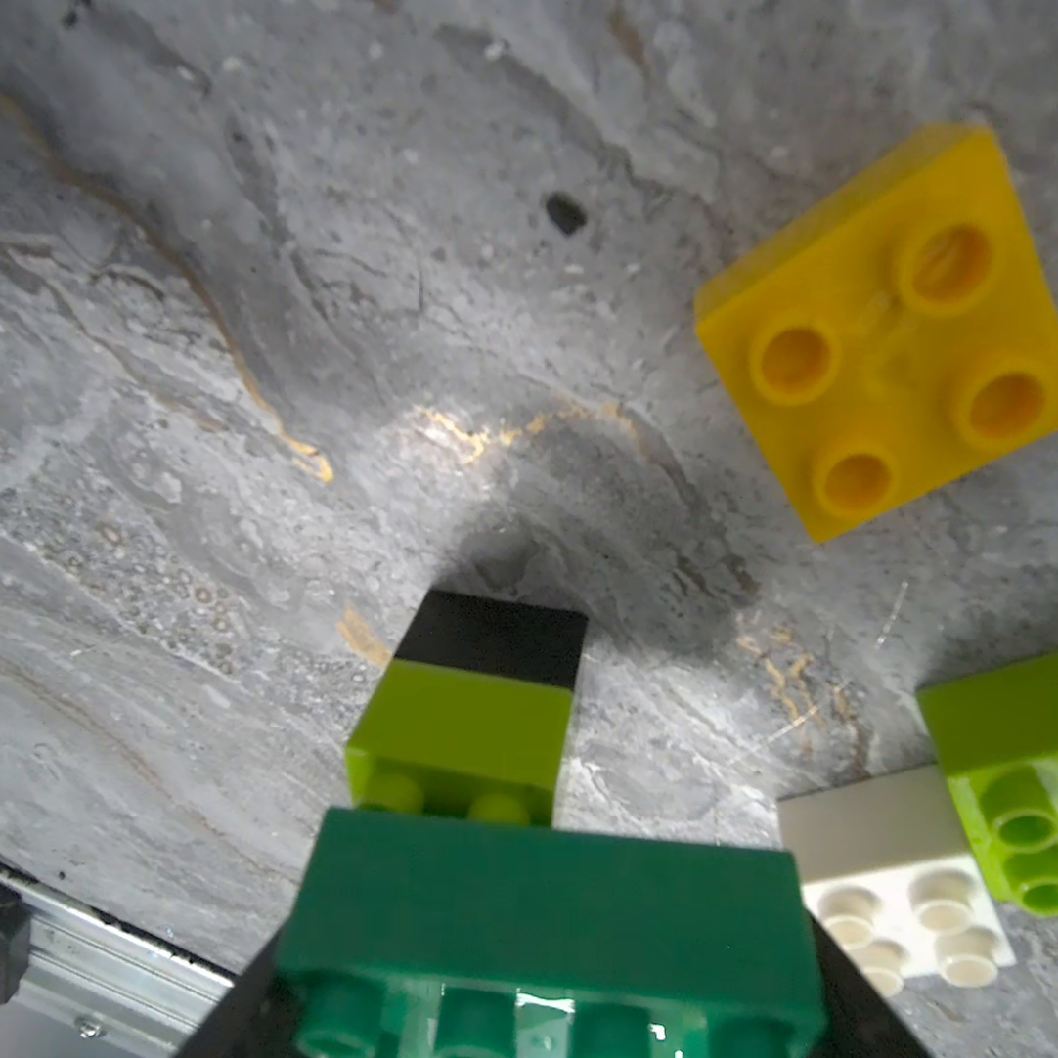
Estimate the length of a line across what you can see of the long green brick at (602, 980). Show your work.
Real size ≈ 5.8 cm
Edges: (279, 947), (822, 1004)
Size in pixels = √((822 − 279)² + (1004 − 947)²) = 546 px
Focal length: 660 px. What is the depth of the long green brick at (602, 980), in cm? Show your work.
Depth = focal length × real size ÷ size in pixels = 660 × 5.8 ÷ 546 = 7.0 cm
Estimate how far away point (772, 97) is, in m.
0.07
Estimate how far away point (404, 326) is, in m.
0.09
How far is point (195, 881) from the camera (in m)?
0.19
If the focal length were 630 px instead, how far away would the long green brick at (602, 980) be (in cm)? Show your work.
Depth = focal length × real size ÷ size in pixels = 630 × 5.8 ÷ 546 = 6.7 cm
